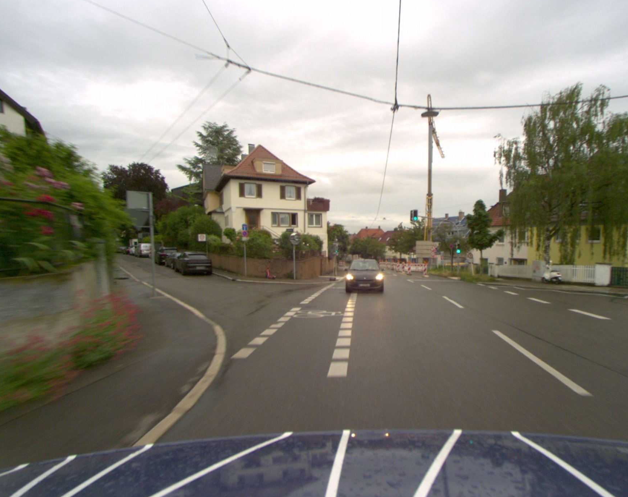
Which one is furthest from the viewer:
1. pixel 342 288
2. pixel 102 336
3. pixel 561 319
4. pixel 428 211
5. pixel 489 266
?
pixel 428 211

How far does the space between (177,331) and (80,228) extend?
9.86ft

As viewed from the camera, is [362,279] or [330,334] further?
[362,279]

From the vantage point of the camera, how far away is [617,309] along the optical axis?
9.19 metres

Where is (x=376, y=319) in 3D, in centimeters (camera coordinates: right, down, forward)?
(162, 179, 810)

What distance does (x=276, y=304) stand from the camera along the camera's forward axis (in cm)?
1163

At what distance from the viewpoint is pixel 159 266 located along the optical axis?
31.6m

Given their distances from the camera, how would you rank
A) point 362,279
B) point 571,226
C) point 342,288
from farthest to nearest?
point 571,226
point 342,288
point 362,279

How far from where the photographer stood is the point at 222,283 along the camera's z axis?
67.9 feet

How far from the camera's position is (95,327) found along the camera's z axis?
5.50 metres

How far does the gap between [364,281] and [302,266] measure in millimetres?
8639

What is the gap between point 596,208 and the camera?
20571 millimetres

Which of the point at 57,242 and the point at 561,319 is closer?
the point at 57,242

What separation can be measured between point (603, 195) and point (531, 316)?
1592 centimetres

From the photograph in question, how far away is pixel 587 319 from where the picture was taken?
7436 mm

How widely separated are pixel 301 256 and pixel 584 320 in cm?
1748

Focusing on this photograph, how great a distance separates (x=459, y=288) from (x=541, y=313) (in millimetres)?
7262

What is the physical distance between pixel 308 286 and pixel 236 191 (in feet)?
56.9

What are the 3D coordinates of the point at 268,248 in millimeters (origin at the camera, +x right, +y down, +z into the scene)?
(-3609, 29, 27924)

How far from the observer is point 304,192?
116ft

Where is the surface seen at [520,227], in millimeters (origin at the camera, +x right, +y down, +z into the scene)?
(13057, -1318, 19490)

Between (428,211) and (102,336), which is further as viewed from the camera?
(428,211)

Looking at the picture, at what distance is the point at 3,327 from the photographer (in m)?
4.27
